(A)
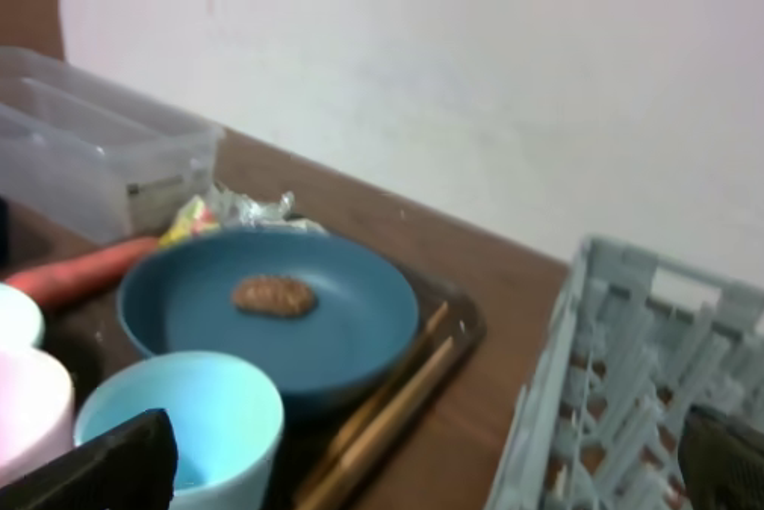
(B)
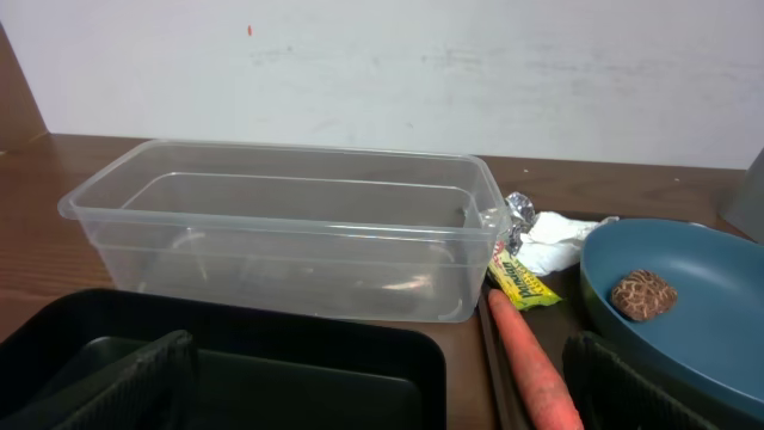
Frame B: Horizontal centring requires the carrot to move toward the left.
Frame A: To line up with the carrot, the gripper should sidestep left.
